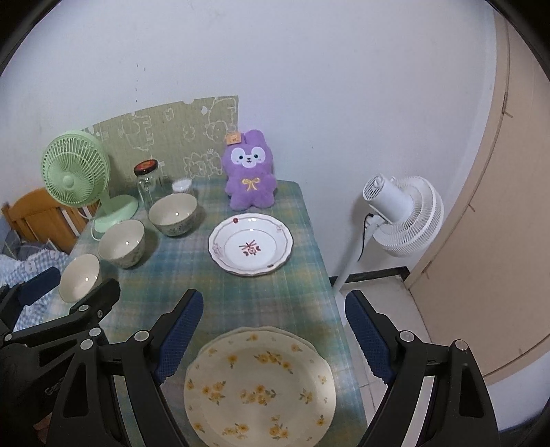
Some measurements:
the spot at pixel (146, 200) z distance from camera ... 0.51 m
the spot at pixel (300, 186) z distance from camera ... 0.72 m
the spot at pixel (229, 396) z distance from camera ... 0.24 m
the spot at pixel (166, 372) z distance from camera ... 0.06 m
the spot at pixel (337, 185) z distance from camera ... 0.73 m
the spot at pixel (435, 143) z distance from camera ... 0.60 m
